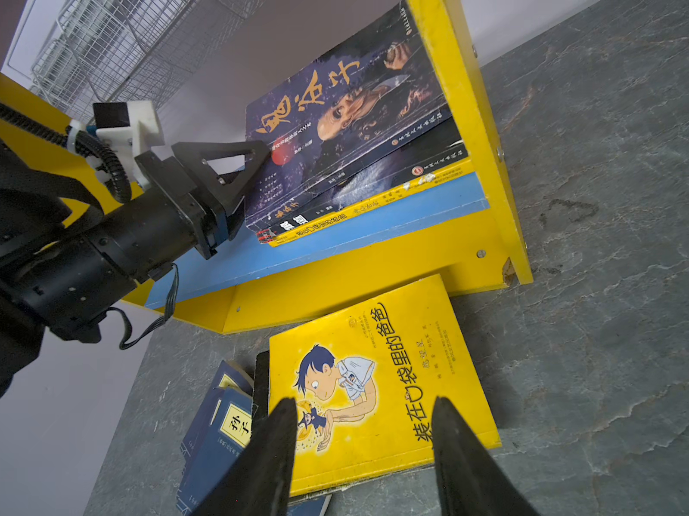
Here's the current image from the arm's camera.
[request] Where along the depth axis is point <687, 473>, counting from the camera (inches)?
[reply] 7.0 inches
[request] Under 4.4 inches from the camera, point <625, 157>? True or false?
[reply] false
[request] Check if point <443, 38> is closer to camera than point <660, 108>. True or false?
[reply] true
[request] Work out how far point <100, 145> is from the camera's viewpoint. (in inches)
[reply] 8.8 inches
